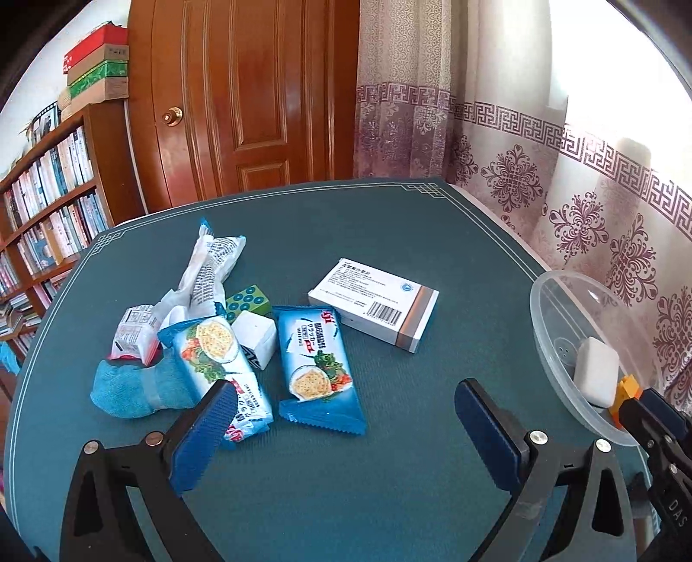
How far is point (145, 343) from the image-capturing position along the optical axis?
0.18 m

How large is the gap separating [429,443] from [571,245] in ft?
1.19

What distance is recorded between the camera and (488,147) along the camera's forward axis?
391mm

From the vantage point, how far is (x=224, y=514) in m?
0.12

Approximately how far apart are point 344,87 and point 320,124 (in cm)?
16.5

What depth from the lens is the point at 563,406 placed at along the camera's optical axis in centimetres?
16.7

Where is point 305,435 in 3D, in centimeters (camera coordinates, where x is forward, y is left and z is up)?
(16.3, 2.9, -8.9)

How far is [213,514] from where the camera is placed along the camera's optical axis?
0.12 meters

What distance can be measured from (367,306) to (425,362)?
67 millimetres

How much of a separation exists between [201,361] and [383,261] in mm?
218

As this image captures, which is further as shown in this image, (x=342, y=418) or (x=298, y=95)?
(x=298, y=95)

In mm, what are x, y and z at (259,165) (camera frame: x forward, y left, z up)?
(826, 317, 497)

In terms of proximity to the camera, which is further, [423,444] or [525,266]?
[525,266]

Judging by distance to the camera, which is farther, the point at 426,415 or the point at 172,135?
the point at 172,135

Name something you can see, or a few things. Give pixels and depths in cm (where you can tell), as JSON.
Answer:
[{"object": "green dotted block", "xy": [249, 301], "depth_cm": 22.9}, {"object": "wooden door", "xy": [251, 100], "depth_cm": 65.8}, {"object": "white-and-blue medicine box", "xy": [376, 309], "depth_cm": 21.8}, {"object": "white wrapper", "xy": [208, 268], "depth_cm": 22.4}, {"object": "cracker packet", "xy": [316, 363], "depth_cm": 18.1}, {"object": "bookshelf", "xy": [48, 208]}]

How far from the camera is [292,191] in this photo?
441 millimetres

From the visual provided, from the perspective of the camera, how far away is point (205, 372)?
0.472 ft

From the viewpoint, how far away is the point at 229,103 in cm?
64.1
